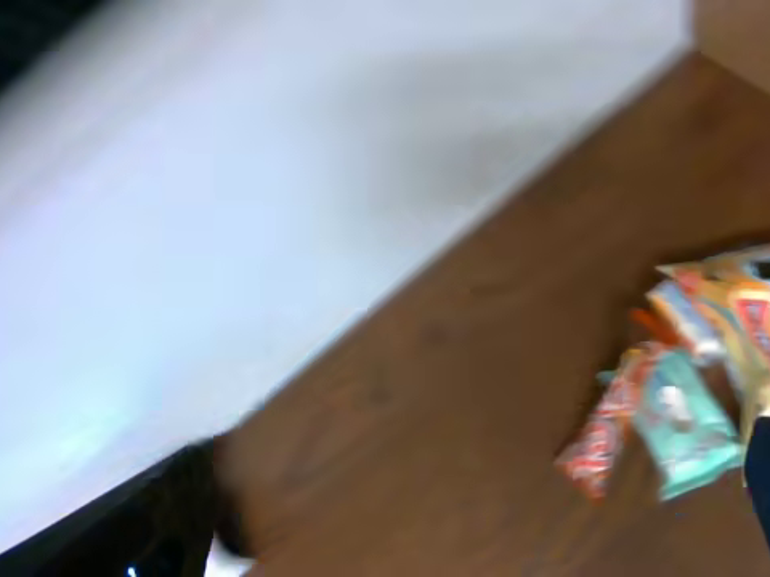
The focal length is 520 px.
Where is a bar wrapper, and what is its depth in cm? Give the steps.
Pixel: (589, 457)
Opposite edges: (577, 485), (634, 348)
Size in pixels = √((634 - 577)² + (485 - 348)²) = 148 px
Actual size ≈ 14.2 cm
Distance from the camera = focal length × actual size / size in pixels = 520 × 14.2 / 148 = 49.9 cm
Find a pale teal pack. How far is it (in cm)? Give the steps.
Pixel: (682, 423)
Opposite edges: (660, 359), (705, 483)
Size in pixels = √((705 - 660)² + (483 - 359)²) = 132 px
Actual size ≈ 11.3 cm
Distance from the camera = focal length × actual size / size in pixels = 520 × 11.3 / 132 = 44.5 cm
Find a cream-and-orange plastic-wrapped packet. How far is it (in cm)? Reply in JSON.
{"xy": [753, 287], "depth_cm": 45.7}
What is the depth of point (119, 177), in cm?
36.2
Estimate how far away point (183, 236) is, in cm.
41.5
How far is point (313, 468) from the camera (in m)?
0.60
